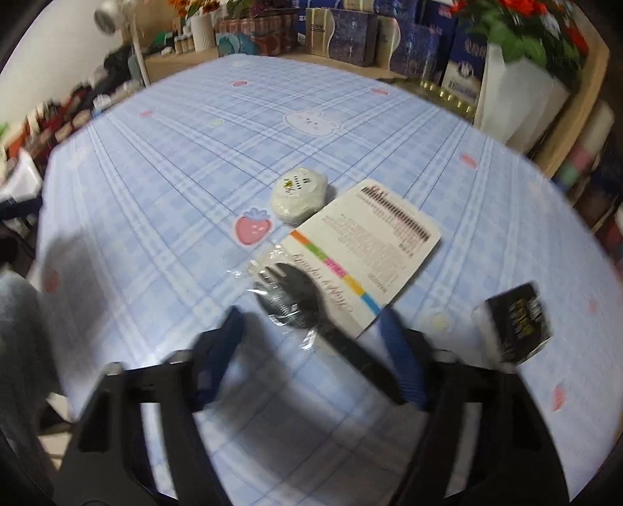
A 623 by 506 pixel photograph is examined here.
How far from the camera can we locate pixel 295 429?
3.72 inches

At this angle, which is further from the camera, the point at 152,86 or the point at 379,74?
the point at 379,74

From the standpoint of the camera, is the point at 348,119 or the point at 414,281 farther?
the point at 348,119

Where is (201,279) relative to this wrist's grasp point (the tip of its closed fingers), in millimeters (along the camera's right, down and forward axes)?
(-68, -18, 6)

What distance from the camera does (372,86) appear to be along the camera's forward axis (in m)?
0.32

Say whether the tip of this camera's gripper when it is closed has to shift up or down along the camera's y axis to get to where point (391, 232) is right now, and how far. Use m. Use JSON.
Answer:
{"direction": "up", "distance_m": 0.047}

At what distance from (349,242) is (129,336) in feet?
0.49

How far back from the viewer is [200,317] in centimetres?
12.3

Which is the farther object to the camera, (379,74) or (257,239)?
(379,74)

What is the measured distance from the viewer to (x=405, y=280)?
13.0cm

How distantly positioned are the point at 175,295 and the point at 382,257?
0.13 metres

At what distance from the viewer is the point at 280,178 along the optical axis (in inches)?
7.22

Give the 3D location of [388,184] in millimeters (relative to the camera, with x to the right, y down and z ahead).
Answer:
(63, -54, 186)

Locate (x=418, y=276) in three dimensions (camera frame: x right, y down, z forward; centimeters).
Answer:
(6.8, 1.7, 14.3)

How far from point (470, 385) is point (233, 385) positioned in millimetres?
107

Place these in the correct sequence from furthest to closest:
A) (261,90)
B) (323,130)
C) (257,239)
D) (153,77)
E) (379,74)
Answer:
1. (153,77)
2. (379,74)
3. (261,90)
4. (323,130)
5. (257,239)

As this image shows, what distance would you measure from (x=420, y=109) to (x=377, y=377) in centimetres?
35.2

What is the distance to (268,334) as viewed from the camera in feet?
0.40

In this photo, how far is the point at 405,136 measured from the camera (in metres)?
0.23

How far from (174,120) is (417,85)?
53.2cm

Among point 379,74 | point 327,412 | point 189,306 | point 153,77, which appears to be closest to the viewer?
point 327,412

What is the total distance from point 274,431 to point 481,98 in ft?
1.73

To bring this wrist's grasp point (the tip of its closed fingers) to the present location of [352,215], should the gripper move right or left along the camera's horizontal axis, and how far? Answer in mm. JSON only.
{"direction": "right", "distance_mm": 24}

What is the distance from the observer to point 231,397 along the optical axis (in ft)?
0.33

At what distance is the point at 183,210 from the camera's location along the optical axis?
0.534 feet

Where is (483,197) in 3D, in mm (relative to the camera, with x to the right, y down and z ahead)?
(172, -52, 191)

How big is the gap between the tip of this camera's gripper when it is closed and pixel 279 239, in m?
0.05
